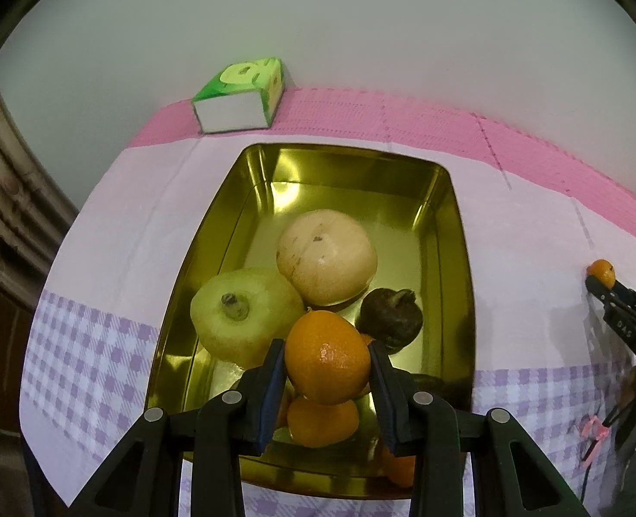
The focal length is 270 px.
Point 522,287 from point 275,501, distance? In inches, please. 10.4 in
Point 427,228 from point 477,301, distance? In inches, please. 3.0 in
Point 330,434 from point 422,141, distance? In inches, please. 12.6 in
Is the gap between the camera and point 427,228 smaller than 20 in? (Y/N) Y
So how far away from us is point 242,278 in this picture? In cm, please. 13.1 cm
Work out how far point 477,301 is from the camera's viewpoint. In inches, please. 7.3 in
